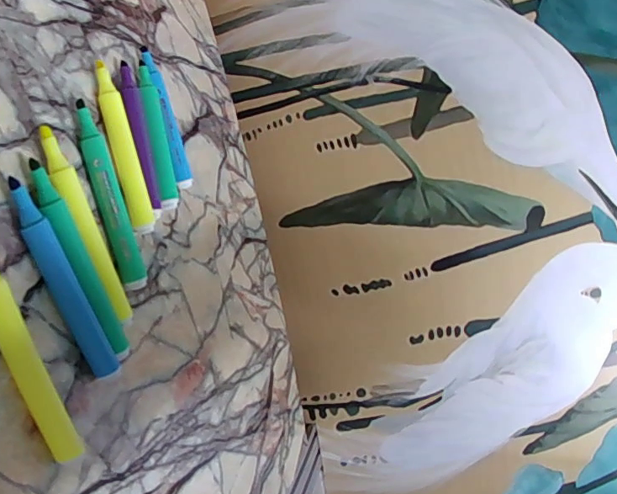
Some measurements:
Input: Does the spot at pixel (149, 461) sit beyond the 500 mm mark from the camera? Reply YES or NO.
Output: NO
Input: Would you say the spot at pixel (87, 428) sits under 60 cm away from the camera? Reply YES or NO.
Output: YES
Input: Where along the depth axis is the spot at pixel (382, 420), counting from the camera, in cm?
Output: It's about 77.3 cm away.
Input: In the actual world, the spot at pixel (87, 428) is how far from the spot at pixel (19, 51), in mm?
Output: They're about 214 mm apart.
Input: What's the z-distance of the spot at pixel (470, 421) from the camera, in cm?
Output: I'd estimate 75.4 cm.
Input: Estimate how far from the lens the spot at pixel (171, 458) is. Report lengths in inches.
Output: 13.9 in from the camera.
